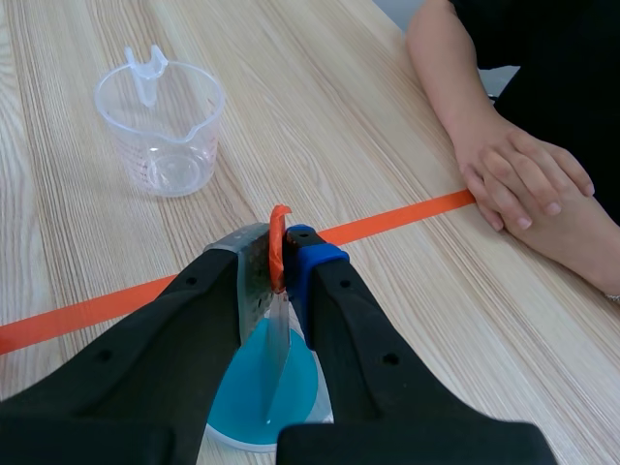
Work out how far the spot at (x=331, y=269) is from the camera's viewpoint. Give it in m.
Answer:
approximately 0.097 metres
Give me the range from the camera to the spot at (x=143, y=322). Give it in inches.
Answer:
approximately 2.8 inches
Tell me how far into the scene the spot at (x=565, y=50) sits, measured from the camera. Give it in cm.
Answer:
approximately 46.3 centimetres
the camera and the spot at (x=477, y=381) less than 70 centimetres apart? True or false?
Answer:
true
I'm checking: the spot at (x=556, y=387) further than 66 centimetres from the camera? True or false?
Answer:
false
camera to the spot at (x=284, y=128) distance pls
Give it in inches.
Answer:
approximately 16.9 inches
